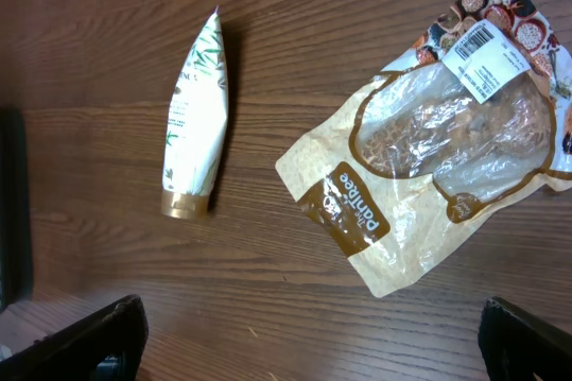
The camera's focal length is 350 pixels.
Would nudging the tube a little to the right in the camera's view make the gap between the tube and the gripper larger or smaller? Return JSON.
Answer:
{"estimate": "smaller"}
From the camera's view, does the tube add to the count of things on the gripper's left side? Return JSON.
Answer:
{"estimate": "yes"}
